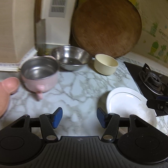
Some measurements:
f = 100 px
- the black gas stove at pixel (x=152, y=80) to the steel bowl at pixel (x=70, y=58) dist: 17.9 in
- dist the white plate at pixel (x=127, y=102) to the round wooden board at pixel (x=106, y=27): 14.0 in
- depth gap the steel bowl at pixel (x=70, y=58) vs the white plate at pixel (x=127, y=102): 5.5 in
